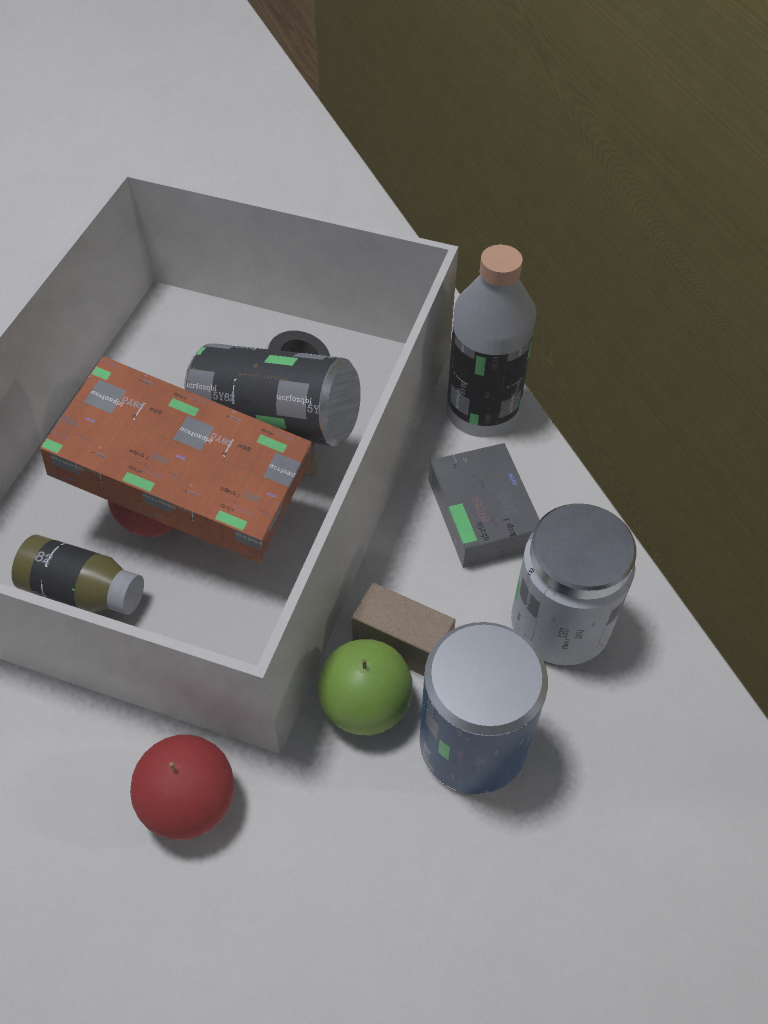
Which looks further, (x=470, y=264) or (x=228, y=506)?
(x=470, y=264)

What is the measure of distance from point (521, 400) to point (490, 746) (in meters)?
0.341

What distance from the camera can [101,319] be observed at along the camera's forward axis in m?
0.861

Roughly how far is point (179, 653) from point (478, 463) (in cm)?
30.2

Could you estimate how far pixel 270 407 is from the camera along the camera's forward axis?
0.717 m

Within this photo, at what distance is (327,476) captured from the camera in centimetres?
80.0

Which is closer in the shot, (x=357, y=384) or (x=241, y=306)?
(x=357, y=384)

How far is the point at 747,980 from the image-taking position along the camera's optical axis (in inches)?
23.13

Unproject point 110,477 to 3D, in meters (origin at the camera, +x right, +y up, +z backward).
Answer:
(-0.188, 0.024, -0.674)

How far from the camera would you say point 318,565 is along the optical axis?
626mm

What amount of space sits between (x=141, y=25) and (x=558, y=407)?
0.758 meters

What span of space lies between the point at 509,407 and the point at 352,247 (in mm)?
187

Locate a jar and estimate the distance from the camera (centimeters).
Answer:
(573, 582), 62.0 centimeters

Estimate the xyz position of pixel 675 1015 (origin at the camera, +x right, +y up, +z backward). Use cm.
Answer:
(17.2, -29.7, -57.7)

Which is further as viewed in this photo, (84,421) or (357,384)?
(357,384)

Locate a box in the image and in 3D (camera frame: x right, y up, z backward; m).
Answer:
(400, 625), at (0.011, -0.079, -0.680)

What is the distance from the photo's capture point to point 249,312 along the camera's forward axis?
90.9cm

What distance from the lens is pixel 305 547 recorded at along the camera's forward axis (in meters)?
0.761

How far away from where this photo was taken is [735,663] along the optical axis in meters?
1.246
